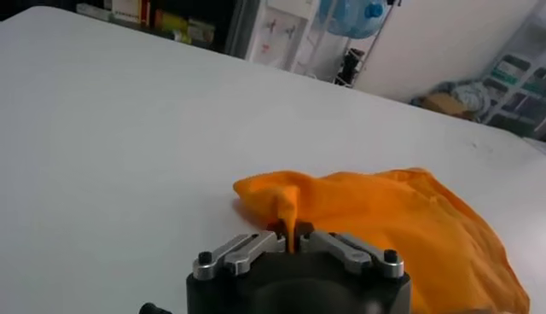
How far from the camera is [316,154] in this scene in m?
0.37

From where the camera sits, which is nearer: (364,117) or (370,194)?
(370,194)

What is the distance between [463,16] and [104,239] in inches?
100.59

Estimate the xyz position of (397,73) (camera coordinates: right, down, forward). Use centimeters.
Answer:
(96.6, -67.9, 216.9)

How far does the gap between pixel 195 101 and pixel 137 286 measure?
0.25m

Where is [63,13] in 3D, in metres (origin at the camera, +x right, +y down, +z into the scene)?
(-0.340, -0.240, 0.452)

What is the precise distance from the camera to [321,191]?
277mm

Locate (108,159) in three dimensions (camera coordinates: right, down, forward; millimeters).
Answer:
(-143, -2, 244)

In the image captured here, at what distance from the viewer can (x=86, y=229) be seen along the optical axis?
0.19 meters

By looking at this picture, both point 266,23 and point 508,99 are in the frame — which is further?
point 508,99

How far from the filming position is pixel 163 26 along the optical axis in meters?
1.51

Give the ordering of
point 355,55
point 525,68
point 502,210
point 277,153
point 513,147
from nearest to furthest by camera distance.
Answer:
point 277,153 < point 502,210 < point 513,147 < point 355,55 < point 525,68

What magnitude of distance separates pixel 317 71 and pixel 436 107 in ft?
3.19

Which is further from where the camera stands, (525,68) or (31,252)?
(525,68)

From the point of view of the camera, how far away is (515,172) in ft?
1.92

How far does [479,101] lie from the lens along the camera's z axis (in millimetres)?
2234

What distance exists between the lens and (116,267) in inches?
6.93

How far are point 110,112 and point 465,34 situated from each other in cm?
255.4

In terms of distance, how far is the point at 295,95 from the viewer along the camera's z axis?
1.626 feet

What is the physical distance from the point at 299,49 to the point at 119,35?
1200mm

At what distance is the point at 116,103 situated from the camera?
310mm

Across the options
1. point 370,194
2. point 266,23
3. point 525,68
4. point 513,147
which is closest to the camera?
point 370,194

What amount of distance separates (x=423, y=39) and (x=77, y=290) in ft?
7.93
